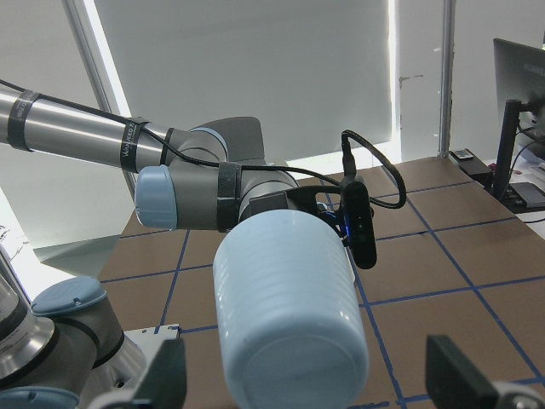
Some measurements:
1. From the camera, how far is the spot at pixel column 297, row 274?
0.7 feet
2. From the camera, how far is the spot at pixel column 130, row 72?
7.5 feet
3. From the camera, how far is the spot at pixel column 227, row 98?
7.9 feet
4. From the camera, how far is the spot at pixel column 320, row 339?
0.6 feet
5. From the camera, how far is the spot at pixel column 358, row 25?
7.5 feet
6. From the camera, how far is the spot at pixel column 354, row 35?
7.6 feet
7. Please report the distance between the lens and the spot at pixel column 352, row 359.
0.6 feet
